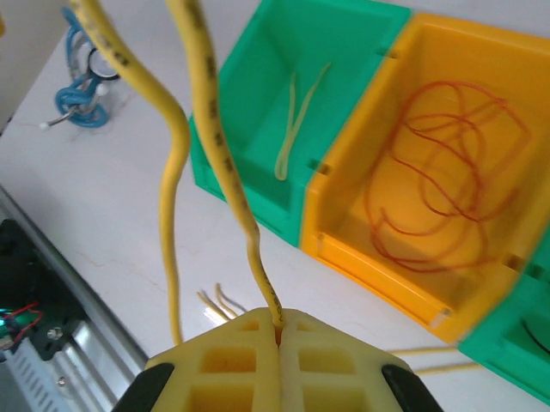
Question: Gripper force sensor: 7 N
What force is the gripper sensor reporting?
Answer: The gripper force sensor reports 7 N.

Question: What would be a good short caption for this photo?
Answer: Robot gripper holding a yellow cable

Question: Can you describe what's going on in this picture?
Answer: A pale yellow gripper is holding a yellow cable with dark markings above a white work surface. Green and yellow-orange plastic bins with wires in them sit to the right, while a coiled blue cable lies at the upper left. Part of a metal frame with some electronics shows at the lower left.

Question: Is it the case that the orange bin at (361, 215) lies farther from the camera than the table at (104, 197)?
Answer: No

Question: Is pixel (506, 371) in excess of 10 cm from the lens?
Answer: Yes

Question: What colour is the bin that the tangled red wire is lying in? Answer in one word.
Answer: Orange

